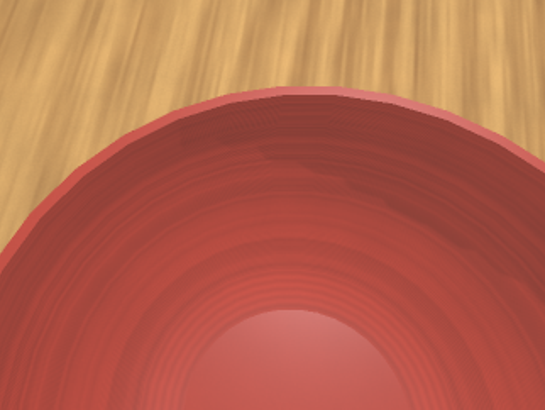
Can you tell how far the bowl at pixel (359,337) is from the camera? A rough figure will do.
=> 169 millimetres
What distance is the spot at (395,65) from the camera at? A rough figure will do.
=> 221 millimetres
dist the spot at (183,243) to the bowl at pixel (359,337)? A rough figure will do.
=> 67 millimetres
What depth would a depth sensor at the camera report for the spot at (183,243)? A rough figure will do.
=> 158 millimetres
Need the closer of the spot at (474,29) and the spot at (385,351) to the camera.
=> The spot at (385,351)
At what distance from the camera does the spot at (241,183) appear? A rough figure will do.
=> 160 millimetres
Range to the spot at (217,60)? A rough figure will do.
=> 209 millimetres
